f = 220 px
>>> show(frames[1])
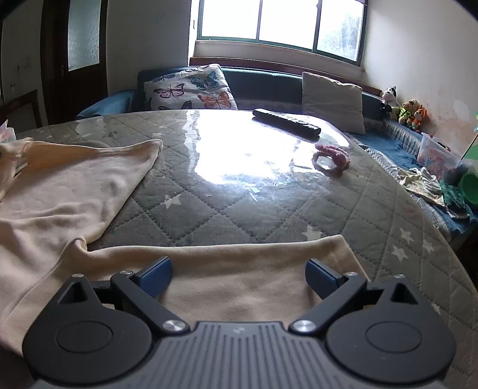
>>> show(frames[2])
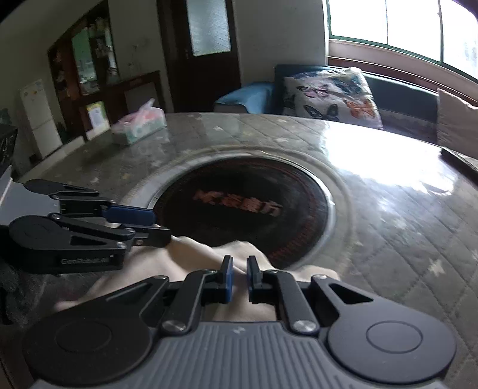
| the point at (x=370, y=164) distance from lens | 31.3 cm |
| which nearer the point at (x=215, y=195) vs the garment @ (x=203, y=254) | the garment @ (x=203, y=254) |
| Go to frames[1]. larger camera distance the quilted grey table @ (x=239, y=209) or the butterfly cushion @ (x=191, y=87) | the butterfly cushion |
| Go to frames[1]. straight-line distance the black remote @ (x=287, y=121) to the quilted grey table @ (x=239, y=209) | 31.4 cm |
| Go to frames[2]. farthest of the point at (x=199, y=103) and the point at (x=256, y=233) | the point at (x=199, y=103) |
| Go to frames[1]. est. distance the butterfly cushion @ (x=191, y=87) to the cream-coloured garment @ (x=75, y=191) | 139.4 cm |
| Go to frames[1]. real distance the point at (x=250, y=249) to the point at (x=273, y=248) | 1.9 cm |
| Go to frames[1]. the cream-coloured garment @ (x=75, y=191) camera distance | 22.2 cm |
